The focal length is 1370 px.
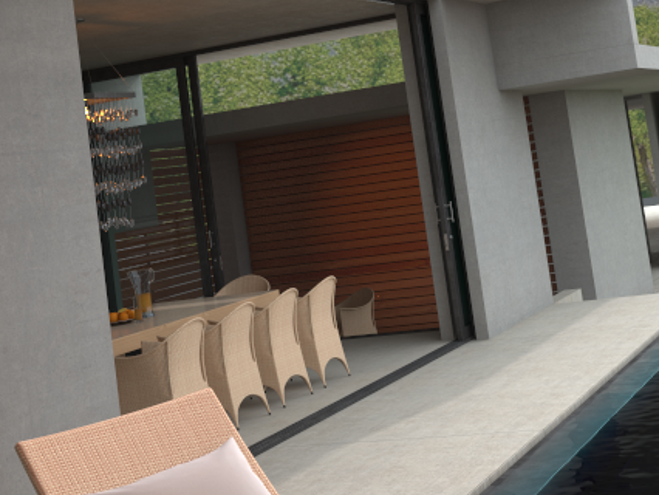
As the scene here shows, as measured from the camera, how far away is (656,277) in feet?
72.2

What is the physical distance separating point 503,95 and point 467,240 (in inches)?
82.8

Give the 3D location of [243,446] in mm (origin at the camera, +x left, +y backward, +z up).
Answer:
(253, -4273, -581)

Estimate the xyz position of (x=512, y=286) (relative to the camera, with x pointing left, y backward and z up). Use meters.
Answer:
(-1.84, -13.88, -0.39)

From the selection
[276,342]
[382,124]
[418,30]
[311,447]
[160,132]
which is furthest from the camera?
[382,124]

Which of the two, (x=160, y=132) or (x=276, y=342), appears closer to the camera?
(x=276, y=342)

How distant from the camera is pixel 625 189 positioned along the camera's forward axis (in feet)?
62.5

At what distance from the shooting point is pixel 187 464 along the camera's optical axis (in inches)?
158

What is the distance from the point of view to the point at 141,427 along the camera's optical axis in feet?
13.6

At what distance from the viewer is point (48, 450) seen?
154 inches

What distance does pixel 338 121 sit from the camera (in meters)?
16.7

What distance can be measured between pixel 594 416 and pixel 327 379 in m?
3.51

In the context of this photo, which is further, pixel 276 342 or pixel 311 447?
pixel 276 342

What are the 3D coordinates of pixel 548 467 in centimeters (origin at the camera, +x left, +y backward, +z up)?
(-119, -766, -118)

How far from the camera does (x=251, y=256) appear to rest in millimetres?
19095

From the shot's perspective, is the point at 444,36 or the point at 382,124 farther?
the point at 382,124

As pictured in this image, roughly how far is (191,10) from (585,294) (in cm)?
731

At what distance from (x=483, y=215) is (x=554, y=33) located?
2.14 meters

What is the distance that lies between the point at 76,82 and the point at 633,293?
1259 cm

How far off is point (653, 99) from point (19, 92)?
18.1 m

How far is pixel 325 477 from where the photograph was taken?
8281mm

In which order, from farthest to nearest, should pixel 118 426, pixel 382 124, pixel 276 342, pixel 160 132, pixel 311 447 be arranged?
pixel 382 124, pixel 160 132, pixel 276 342, pixel 311 447, pixel 118 426

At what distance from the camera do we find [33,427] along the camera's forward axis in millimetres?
6873
